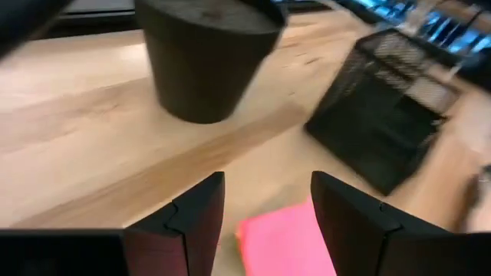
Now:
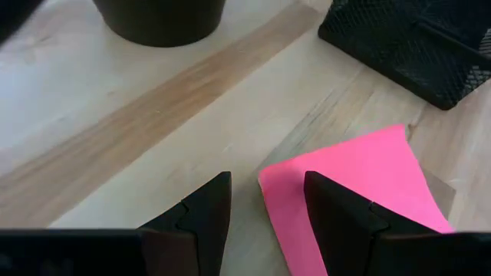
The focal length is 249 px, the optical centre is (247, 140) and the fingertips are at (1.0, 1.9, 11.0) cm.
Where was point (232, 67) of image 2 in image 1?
[238, 144]
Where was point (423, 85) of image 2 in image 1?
[373, 175]
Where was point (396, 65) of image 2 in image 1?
[356, 158]
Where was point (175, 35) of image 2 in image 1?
[204, 112]
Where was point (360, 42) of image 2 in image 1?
[332, 139]
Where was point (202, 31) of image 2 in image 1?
[221, 115]
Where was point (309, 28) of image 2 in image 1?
[296, 123]
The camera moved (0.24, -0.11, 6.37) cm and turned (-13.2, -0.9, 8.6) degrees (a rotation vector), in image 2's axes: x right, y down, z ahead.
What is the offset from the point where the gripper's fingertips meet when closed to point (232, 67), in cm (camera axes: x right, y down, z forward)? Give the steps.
Match in image 1: (238, 144)
Lens distortion: small
Corrected for the turn = (238, 144) rotated by (13.2, 0.9, -8.6) degrees = (238, 87)
Shift in y = 87 - 67 = 20 px
Pixels from centre = 87 - 140 = -53 px
Depth = (focal length × move down - pixels from centre × move ahead) / shift = (249 × (-0.11) - (-53) × 6.37) / 20 = (-27.39 - (-337.61)) / 20 = 310.22 / 20 = 15.5 cm
Right of the camera = (x - centre x) × depth / focal length = (232 - 247) × 15.5 / 249 = -0.9 cm
Down from the camera = (y - centre y) × depth / focal length = (67 - 140) × 15.5 / 249 = -4.5 cm
From the fingertips = (right, down, depth) - fingertips = (-0.9, -4.5, 15.5) - (1.0, 1.9, 11.0) = (-1.9, -6.4, 4.5) cm
Is that point where the fingertips would close? no
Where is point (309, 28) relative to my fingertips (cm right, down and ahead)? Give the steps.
Match in image 1: (296, 123)
Lens distortion: small
Corrected for the turn = (296, 123) rotated by (13.2, 0.9, -8.6) degrees = (295, 55)
Shift in y = 55 - 28 = 27 px
Pixels from centre = 55 - 140 = -85 px
Depth = (focal length × move down - pixels from centre × move ahead) / shift = (249 × (-0.11) - (-85) × 6.37) / 27 = (-27.39 - (-541.45)) / 27 = 514.06 / 27 = 19.0 cm
Right of the camera = (x - centre x) × depth / focal length = (309 - 247) × 19.0 / 249 = 4.7 cm
Down from the camera = (y - centre y) × depth / focal length = (28 - 140) × 19.0 / 249 = -8.5 cm
From the fingertips = (right, down, depth) - fingertips = (4.7, -8.5, 19.0) - (1.0, 1.9, 11.0) = (3.7, -10.4, 8.0) cm
Is that point where the fingertips would close? no
